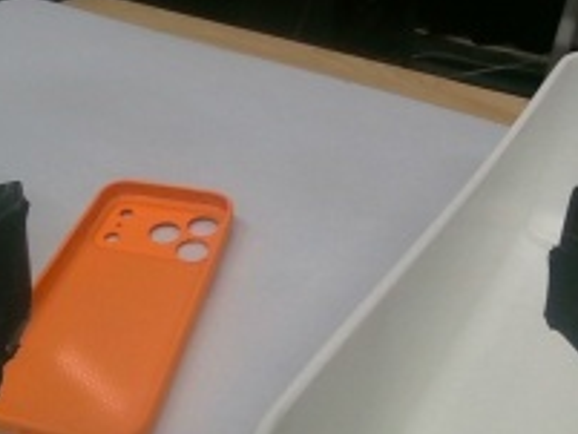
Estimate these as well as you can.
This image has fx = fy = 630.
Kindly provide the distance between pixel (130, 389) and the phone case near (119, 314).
Approximately 4.2 cm.

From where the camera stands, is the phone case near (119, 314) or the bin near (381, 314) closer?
The bin.

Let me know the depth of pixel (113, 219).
Approximately 32.7 cm.

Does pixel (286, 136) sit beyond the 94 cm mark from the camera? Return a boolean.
False

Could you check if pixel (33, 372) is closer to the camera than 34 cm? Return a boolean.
True

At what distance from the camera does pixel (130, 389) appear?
Approximately 24.5 cm.

